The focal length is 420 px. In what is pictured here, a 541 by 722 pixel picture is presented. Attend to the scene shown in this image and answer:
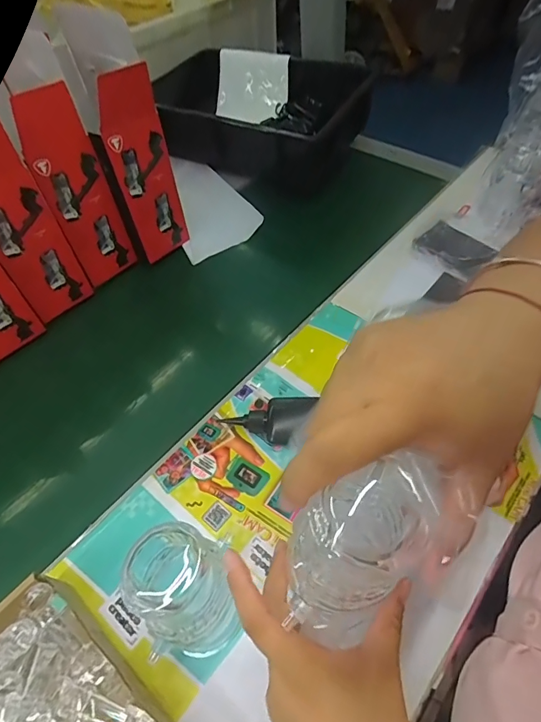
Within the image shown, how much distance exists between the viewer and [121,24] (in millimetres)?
499

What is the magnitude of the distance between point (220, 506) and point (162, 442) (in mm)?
450

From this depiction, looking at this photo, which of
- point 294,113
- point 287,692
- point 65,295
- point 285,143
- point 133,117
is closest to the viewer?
point 287,692

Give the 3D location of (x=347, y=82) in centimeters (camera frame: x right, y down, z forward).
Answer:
(13.9, -50.2, 76.6)

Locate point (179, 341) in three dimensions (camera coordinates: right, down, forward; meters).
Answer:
(-0.172, -0.036, 0.811)

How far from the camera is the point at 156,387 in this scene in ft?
2.733

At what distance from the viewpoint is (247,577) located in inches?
9.81

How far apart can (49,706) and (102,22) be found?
2.263 feet

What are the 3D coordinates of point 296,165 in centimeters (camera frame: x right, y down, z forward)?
(4.5, -33.6, 73.3)

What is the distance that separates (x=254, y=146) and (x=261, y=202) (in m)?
0.105

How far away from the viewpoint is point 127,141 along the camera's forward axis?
556 mm

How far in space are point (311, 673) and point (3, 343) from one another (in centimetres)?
55.6

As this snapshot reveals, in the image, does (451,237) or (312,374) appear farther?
(451,237)

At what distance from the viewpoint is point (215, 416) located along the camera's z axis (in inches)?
19.92

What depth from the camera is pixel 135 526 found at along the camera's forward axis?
44.0 cm

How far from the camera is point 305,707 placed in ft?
0.731

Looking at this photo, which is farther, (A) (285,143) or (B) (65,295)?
(A) (285,143)

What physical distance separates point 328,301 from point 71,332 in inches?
16.80

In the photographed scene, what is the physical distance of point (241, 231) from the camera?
0.734 m

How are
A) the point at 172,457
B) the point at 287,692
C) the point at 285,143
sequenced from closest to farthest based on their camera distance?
the point at 287,692, the point at 172,457, the point at 285,143

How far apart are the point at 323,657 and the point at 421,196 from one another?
960mm

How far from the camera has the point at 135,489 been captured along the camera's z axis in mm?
464

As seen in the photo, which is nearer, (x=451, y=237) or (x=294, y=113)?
(x=451, y=237)
